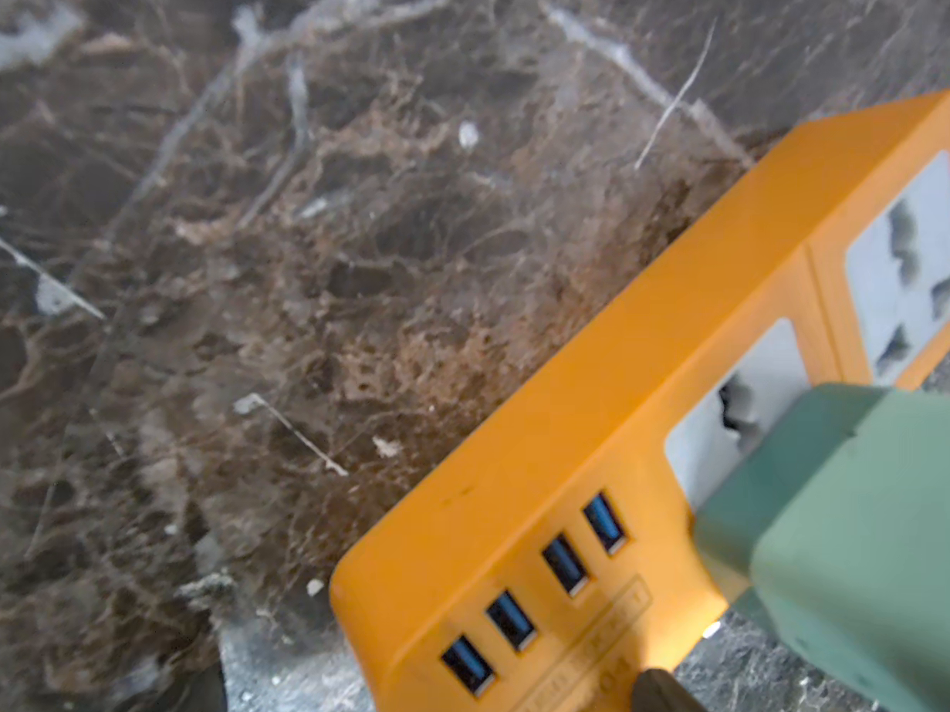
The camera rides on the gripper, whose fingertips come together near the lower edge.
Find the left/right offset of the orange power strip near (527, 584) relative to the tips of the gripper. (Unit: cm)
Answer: right by 1.7 centimetres
